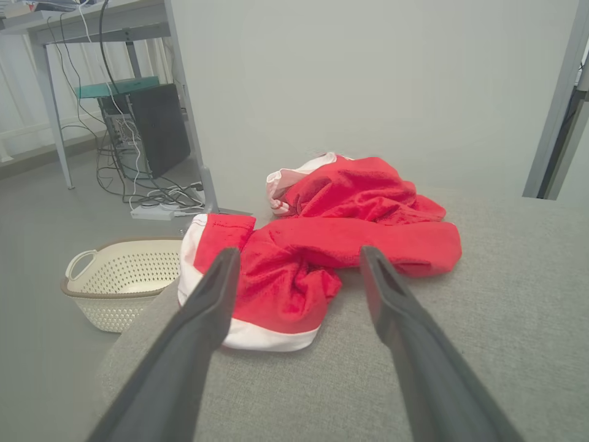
what's the real distance pixel (395,220) to the garment located at (330,245)
[inches] 3.4 in
Is the distance from the camera to pixel (395,220) greater than the distance to the garment located at (330,245)? yes
How do pixel (343,133) and pixel (381,412) compare, which is closer to the camera? pixel (381,412)
Which is more close to camera, pixel (579,202) or pixel (521,374)? pixel (521,374)
Let me know the depth of pixel (369,399). [inches] 7.6 in
Is the gap between the camera and pixel (204,135) smaller than 90 in? yes
